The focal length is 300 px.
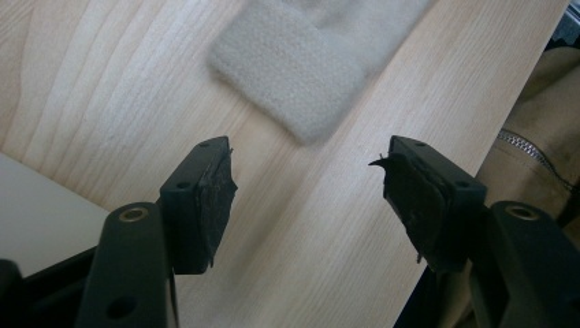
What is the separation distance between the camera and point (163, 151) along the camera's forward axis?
0.160 metres

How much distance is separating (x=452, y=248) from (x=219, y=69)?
130 millimetres

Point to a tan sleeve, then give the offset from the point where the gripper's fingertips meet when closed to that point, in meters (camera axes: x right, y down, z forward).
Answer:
[541,144], offset (0.166, -0.009, 0.093)

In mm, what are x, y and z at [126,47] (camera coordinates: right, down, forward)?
(-89, -63, 160)

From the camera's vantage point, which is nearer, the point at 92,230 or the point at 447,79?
the point at 92,230

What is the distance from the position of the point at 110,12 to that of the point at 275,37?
0.092 meters

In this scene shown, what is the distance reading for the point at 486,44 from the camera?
0.621 feet

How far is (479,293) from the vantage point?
0.067 m

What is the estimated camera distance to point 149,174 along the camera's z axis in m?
0.158

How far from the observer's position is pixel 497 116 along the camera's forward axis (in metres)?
0.188

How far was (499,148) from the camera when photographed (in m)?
0.201

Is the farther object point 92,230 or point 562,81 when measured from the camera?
point 562,81

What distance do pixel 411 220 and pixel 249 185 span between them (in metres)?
0.096

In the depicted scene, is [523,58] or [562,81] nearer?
[523,58]

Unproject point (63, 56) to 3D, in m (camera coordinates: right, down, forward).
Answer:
(-0.119, -0.057, 0.155)

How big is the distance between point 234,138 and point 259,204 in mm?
39

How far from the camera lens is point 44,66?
15.4 cm

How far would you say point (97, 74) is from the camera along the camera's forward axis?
0.157 metres
